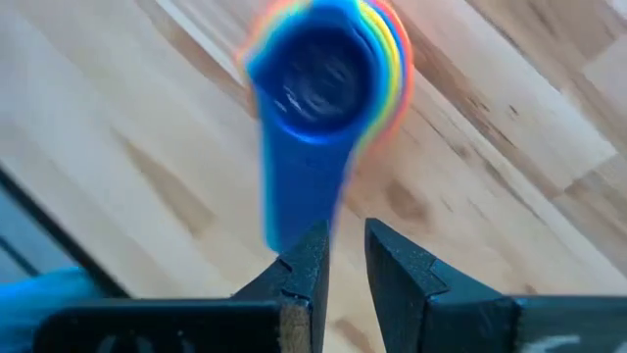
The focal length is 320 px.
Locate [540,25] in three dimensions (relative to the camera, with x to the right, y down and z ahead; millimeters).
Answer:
(123, -85, 175)

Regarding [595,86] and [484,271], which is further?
[484,271]

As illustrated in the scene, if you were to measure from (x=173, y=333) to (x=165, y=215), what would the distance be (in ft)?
0.861

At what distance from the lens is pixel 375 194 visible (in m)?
0.222

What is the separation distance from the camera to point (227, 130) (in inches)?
9.34

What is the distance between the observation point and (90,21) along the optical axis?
9.57 inches

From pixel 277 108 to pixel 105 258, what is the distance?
0.262 metres

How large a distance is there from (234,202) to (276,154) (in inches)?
4.36

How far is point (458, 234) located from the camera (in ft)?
0.704

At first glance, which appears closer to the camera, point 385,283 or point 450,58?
point 385,283

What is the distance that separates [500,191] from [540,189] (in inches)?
0.89

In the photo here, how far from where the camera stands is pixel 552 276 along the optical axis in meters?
0.207

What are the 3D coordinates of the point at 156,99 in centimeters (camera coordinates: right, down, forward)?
(-12.7, -6.1, 24.6)

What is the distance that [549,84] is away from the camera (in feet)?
0.595

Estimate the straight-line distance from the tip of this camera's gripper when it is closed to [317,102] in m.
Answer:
0.068

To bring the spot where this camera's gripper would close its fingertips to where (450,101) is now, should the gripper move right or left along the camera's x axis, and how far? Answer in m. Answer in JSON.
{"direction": "right", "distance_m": 0.070}

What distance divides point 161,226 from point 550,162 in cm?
29.4

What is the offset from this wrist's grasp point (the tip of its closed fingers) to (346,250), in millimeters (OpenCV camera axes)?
(10, 36, 128)

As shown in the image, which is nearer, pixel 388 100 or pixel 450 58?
pixel 388 100

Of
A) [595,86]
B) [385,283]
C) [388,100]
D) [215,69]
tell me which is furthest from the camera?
[215,69]

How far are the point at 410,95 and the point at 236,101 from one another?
0.399ft

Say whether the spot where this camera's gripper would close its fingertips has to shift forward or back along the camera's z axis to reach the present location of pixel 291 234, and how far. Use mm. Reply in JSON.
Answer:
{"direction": "forward", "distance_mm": 65}

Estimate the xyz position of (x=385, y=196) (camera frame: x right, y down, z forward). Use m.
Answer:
(0.046, 0.013, 0.220)

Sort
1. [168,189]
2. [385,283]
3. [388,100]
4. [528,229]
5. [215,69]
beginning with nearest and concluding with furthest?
[385,283], [388,100], [528,229], [215,69], [168,189]

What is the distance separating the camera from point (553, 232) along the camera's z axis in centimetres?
20.0

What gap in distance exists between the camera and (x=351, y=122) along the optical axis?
0.146 meters

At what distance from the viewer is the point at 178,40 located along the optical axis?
0.229 meters
